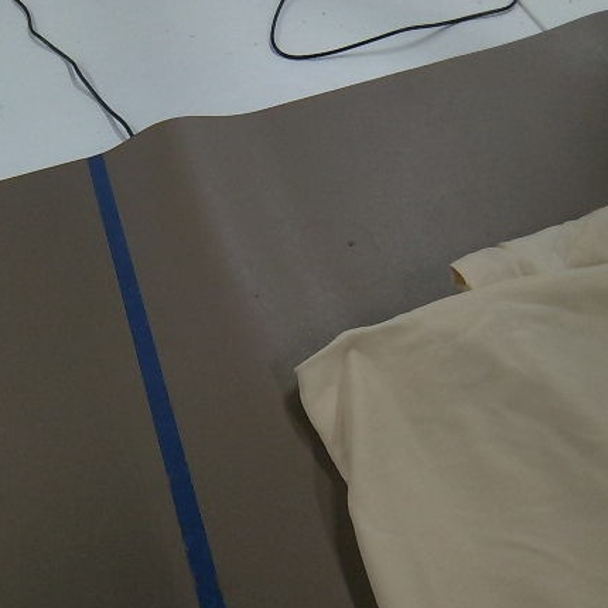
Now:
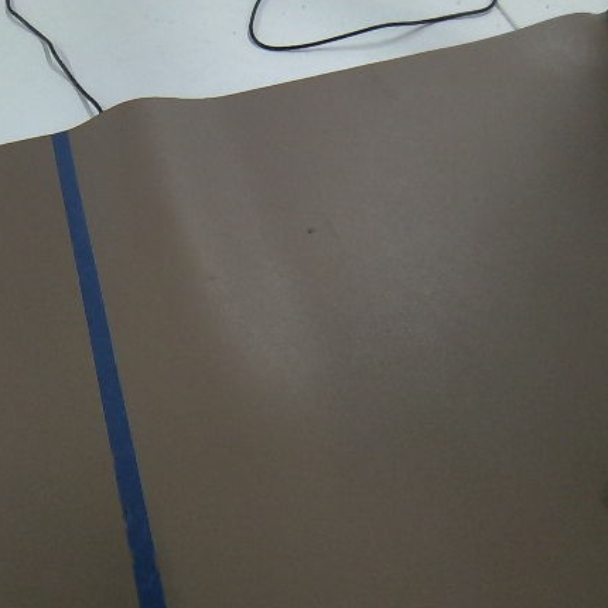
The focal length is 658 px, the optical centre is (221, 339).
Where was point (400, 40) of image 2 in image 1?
[424, 43]
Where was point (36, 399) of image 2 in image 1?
[88, 423]
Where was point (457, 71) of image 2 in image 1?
[488, 75]
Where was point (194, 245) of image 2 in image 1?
[235, 262]
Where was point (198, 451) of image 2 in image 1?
[253, 470]
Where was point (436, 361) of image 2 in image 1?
[486, 370]
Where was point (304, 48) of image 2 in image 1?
[327, 56]
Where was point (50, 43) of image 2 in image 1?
[74, 63]
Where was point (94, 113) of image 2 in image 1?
[124, 134]
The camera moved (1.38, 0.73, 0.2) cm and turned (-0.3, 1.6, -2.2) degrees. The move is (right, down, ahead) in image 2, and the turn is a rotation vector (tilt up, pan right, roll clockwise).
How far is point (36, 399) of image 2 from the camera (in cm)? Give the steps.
Match in image 1: (88, 423)
Lens distortion: small
Without the rotation = (88, 423) rotated by (0.3, -1.6, 2.2) degrees = (66, 414)
Disparity in x = 66 - 36 = 30 px
Pixels from centre = 66 - 221 = -155 px
Depth = (focal length × move right - pixels from centre × move ahead) / disparity = (658 × 1.38 - (-155) × 0.2) / 30 = (908.04 - (-31)) / 30 = 939.04 / 30 = 31.3 cm
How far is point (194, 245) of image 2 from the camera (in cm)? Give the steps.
Match in image 1: (235, 262)
Lens distortion: small
Without the rotation = (235, 262) rotated by (0.3, -1.6, 2.2) degrees = (220, 259)
Disparity in x = 220 - 194 = 26 px
Pixels from centre = 220 - 221 = -1 px
Depth = (focal length × move right - pixels from centre × move ahead) / disparity = (658 × 1.38 - (-1) × 0.2) / 26 = (908.04 - (-0.2)) / 26 = 908.24 / 26 = 34.9 cm
